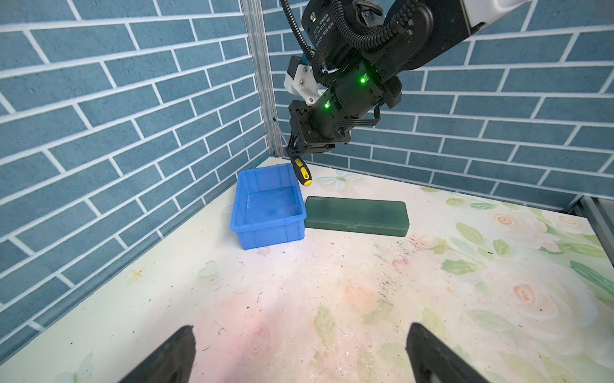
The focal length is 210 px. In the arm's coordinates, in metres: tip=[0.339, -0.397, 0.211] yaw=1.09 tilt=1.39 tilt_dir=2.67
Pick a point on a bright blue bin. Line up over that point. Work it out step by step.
Bright blue bin: pixel (269, 213)
Going straight down, the gripper lands: below the picture
Gap right in the picture ≈ -0.089 m
Gap up in the picture ≈ 0.310 m
Picture right, in the arm's axes = (cos(yaw), sin(yaw)) = (cos(1.09), sin(1.09)) = (0.462, 0.887)
Picture up, in the arm's axes = (-sin(yaw), cos(yaw)) = (-0.887, 0.462)
Move = gap right × picture right + gap up × picture up = -0.089 × (0.462, 0.887) + 0.310 × (-0.887, 0.462) = (-0.316, 0.064) m
Goal = tip + move = (0.339, -0.397) + (-0.316, 0.064) = (0.023, -0.333) m
Distance to move = √((-0.316)² + 0.064²) = 0.322 m
Already lined up (within 0.02 m)? 0.322 ≥ 0.02, so no
